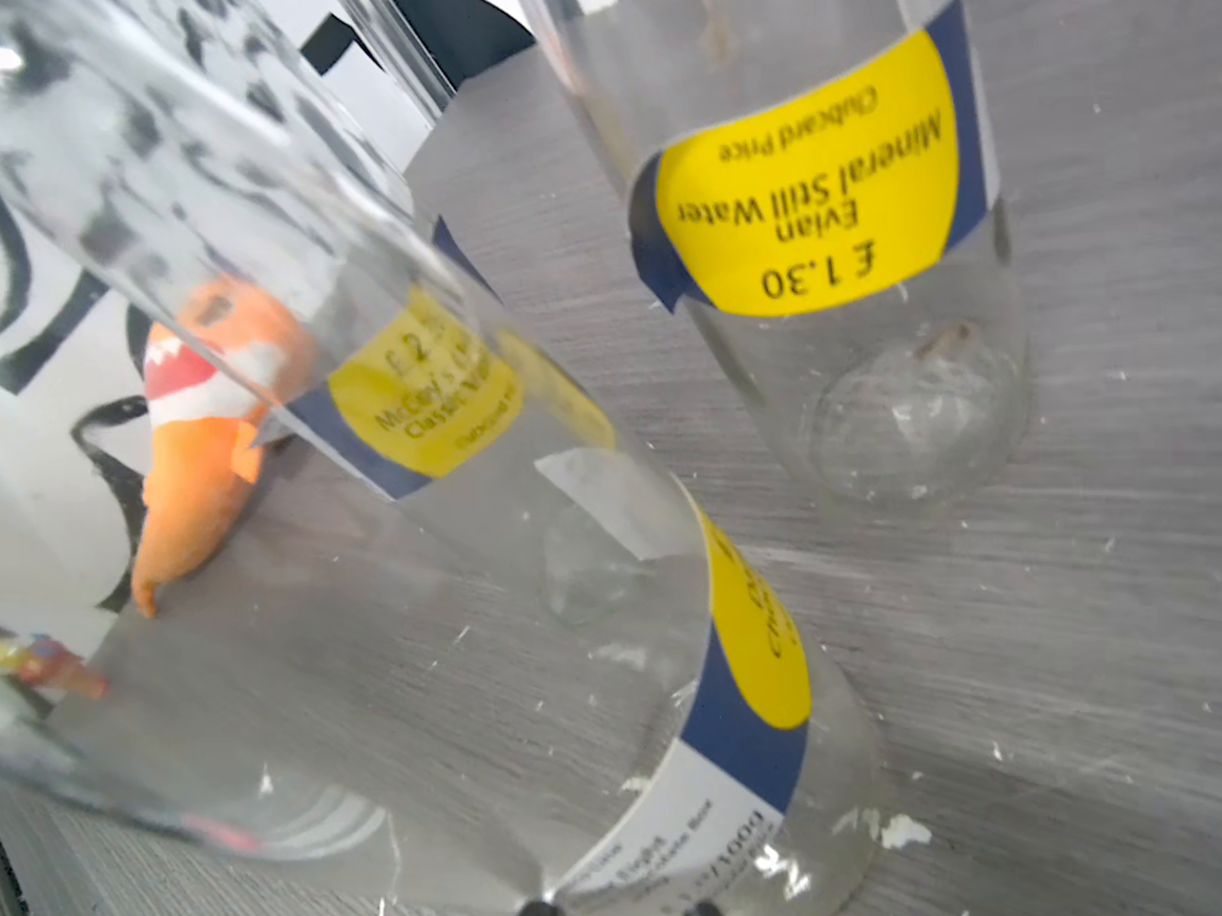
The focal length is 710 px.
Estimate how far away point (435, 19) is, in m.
0.682
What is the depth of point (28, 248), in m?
0.054
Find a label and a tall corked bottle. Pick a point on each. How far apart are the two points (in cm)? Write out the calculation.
Label: at (798, 207), depth ≈ 11.8 cm
Tall corked bottle: at (756, 33), depth ≈ 10.2 cm
Gap in the image plane ≈ 1.9 cm
Depth gap = 11.8 - 10.2 = 1.6 cm
Total distance = sqrt(gap in the image plane^2 + depth gap^2) = sqrt(1.9^2 + 1.6^2) = 2.5 cm
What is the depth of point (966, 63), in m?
0.115
